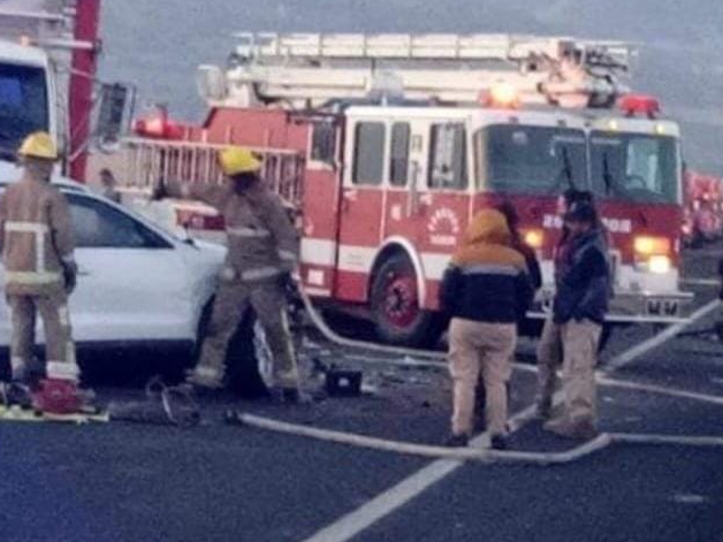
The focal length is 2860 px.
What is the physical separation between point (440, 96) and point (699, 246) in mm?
41501

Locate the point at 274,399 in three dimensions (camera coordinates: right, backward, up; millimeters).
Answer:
(-606, -19953, -898)

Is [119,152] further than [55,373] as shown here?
Yes

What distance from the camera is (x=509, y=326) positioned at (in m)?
17.6

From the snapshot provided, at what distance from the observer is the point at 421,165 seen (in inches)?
1063

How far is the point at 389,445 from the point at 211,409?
230 cm

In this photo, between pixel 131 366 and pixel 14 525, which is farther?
pixel 131 366

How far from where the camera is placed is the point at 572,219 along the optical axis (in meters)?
19.0

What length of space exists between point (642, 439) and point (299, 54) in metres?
13.3

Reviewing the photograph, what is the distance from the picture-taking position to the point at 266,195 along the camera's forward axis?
1968cm

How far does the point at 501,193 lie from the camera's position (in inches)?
1022

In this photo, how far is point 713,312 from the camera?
39241mm

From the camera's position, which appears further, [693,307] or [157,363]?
[693,307]

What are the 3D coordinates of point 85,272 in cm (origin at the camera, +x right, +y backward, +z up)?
(-186, -1938, -1)

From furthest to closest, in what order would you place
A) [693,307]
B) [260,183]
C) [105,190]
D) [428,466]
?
[693,307] → [105,190] → [260,183] → [428,466]

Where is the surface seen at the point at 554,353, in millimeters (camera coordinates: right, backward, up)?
(1330, -19736, -572)

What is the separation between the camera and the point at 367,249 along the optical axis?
2767cm

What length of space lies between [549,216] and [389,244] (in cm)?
200

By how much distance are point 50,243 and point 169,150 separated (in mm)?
11730

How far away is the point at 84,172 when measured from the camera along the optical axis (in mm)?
23588

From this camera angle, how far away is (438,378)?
77.8 feet

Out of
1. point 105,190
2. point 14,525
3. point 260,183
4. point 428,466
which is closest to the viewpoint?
point 14,525

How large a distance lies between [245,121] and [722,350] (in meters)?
5.69
